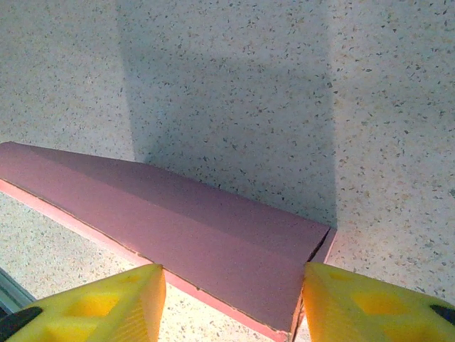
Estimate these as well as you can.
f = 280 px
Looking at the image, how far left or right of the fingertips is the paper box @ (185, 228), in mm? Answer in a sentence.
The lateral move that lines the hand up with the paper box @ (185, 228) is 23 mm left.
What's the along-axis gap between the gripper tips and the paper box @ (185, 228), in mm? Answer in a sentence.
Counting only the direction the gripper points, the paper box @ (185, 228) is ahead of the jaw tips by 41 mm.
